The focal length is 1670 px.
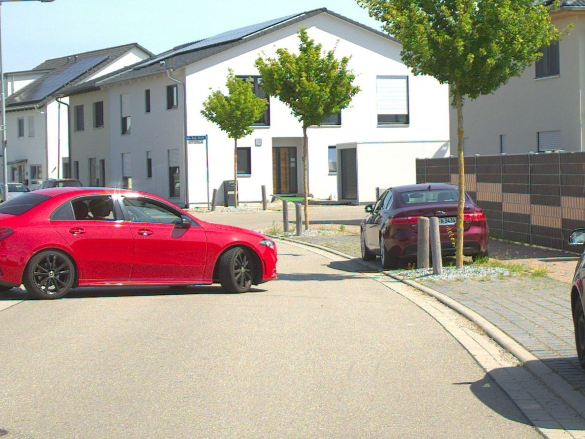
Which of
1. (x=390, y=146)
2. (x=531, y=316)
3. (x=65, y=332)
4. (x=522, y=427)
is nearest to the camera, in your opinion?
(x=522, y=427)

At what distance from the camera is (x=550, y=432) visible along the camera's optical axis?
32.2ft

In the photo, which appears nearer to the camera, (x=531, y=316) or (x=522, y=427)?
(x=522, y=427)

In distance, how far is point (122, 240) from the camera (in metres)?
21.4

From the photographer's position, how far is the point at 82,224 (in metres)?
21.2

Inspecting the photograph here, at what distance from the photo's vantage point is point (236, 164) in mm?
72092

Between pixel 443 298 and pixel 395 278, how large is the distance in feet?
16.5

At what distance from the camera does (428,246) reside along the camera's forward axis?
28.1 metres

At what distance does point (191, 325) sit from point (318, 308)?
307cm

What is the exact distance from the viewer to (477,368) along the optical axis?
13.3 metres

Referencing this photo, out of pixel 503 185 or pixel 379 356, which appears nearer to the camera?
pixel 379 356

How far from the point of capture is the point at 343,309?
63.7ft

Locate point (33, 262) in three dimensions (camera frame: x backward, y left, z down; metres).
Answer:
(-20.90, 3.22, 0.53)

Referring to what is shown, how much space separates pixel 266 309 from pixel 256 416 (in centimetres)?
880

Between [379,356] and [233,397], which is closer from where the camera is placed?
[233,397]

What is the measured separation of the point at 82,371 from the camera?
12.9 metres

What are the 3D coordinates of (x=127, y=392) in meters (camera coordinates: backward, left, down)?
(-11.63, 1.14, 1.19)

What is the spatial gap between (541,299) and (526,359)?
6.31 metres

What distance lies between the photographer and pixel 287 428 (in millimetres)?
9841

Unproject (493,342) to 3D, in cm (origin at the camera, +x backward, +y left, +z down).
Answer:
(-1552, -186, 113)

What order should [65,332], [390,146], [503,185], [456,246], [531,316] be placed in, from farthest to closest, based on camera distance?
[390,146] → [503,185] → [456,246] → [531,316] → [65,332]

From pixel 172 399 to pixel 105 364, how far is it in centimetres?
216

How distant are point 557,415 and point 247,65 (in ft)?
204
